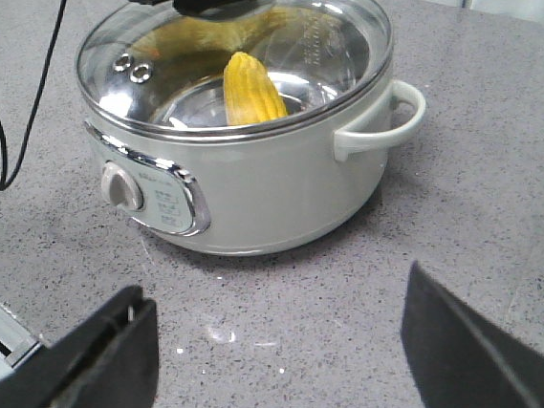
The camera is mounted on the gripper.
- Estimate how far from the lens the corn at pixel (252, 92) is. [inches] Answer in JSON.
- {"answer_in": 15}
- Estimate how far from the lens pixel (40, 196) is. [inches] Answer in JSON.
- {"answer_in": 18}
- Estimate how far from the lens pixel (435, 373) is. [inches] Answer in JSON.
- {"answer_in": 4}
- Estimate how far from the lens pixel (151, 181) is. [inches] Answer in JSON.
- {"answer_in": 12}
